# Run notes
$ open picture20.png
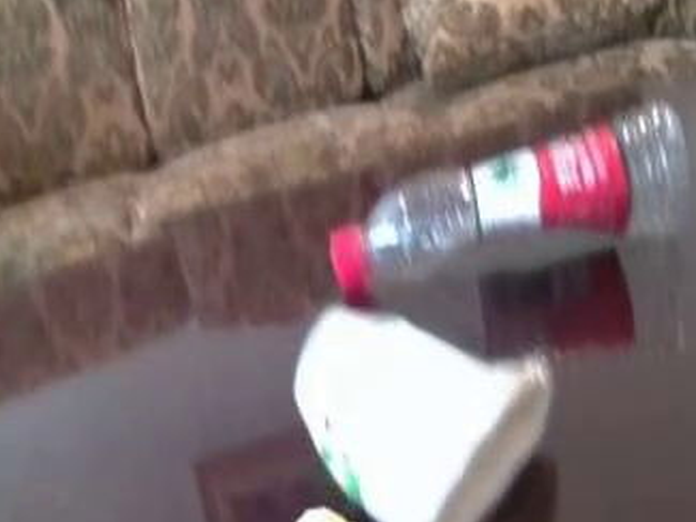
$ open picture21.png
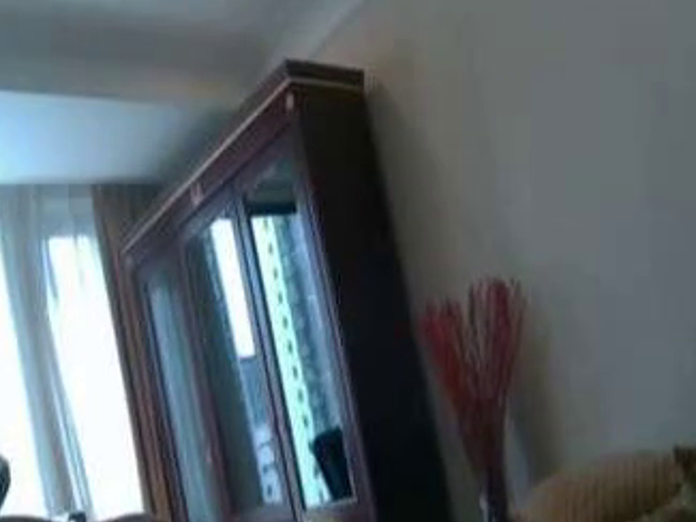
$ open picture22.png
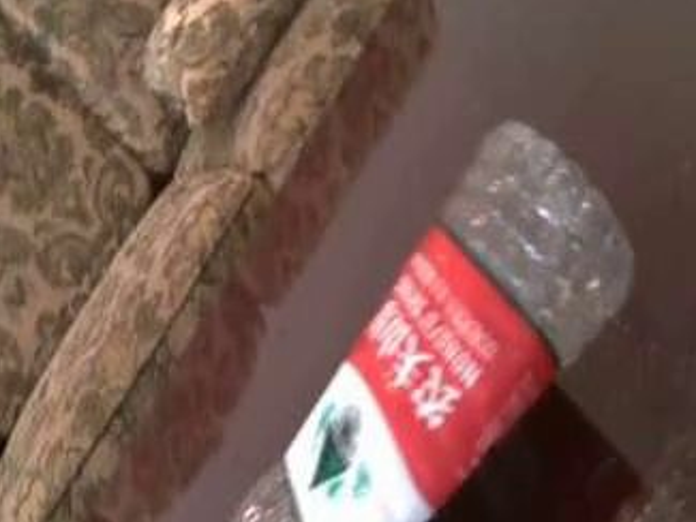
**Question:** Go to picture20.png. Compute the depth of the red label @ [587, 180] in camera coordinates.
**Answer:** About 0.453m

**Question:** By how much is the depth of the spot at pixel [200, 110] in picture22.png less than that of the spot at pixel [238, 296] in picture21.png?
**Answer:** 1.952m

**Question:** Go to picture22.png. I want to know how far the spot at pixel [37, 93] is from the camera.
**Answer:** About 1.421m

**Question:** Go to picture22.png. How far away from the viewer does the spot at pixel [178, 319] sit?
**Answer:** About 0.910m

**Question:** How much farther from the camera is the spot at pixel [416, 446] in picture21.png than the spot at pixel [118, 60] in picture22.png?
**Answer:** 1.330m

